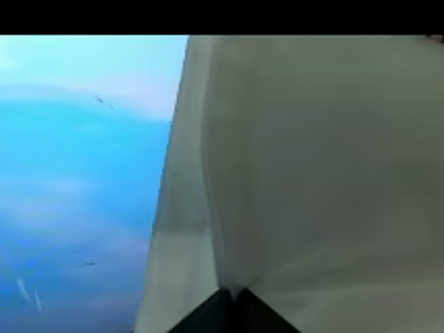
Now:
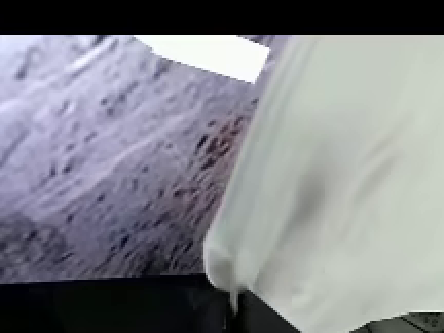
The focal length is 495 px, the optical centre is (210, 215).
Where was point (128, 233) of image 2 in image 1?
out of view
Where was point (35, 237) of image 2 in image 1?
out of view
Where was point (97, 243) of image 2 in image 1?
out of view
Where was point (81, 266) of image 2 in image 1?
out of view
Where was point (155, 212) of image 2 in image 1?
out of view
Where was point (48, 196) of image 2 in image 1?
out of view
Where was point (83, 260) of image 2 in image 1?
out of view
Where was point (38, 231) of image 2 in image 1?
out of view
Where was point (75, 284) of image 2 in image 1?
out of view
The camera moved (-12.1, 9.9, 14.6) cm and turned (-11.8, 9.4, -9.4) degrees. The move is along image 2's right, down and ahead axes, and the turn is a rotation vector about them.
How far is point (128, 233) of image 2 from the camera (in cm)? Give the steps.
In image 1: out of view, so can't triangulate
Estimated depth ~ 15.9 cm
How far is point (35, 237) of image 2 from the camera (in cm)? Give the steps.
In image 1: out of view, so can't triangulate
Estimated depth ~ 14.2 cm
